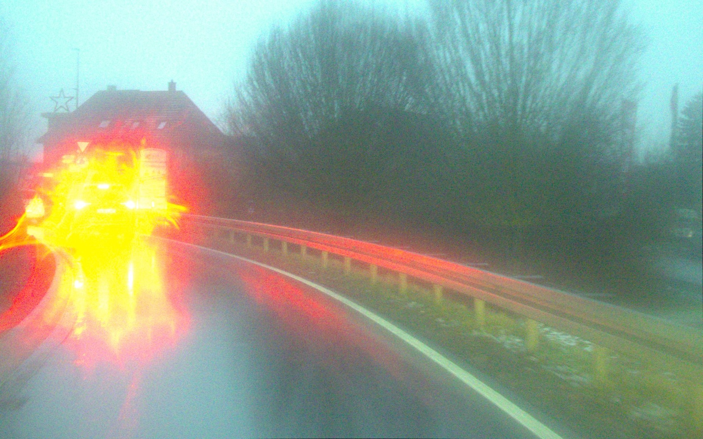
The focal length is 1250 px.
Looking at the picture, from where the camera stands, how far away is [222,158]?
43.1m

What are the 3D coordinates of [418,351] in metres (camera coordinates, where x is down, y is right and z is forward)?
(1.36, 0.69, 12.54)

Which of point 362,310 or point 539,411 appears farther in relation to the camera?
point 362,310

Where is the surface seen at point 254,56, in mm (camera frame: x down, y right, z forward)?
(-4519, -2720, 36030)

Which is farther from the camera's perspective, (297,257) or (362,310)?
(297,257)

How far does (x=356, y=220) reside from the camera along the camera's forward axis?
3551 centimetres

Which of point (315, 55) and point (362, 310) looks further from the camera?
point (315, 55)

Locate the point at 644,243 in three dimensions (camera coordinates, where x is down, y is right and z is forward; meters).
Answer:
(0.83, 8.61, 36.56)

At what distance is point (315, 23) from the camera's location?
34.4 metres

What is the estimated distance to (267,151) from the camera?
34.7 m

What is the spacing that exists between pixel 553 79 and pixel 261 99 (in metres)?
13.4

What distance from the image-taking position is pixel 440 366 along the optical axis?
11.6 meters

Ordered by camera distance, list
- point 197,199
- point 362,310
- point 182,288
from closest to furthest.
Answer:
point 362,310, point 197,199, point 182,288

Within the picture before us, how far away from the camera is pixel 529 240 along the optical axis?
23.6m

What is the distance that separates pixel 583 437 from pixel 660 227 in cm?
3163

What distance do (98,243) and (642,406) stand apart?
27581mm

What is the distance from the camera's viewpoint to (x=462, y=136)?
2327 cm

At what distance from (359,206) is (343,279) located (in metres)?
13.8

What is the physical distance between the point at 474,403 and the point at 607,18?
1418cm

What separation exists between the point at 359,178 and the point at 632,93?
14170 millimetres

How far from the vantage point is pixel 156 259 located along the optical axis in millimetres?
42399

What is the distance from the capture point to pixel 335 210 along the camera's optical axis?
1395 inches

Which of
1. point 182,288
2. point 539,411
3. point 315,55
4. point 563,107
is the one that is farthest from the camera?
point 182,288
